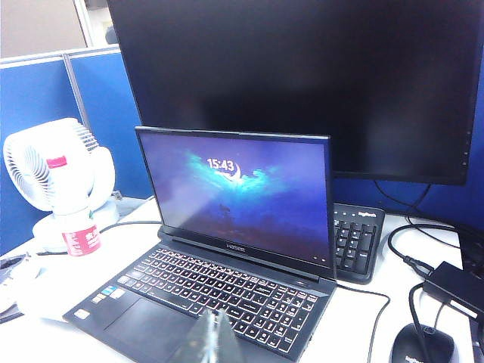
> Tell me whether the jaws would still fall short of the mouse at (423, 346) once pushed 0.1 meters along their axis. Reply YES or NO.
YES
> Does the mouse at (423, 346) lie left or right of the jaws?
Going by the photo, right.
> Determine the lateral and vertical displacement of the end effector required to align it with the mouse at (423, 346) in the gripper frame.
It's 0.204 meters to the right and 0.281 meters down.
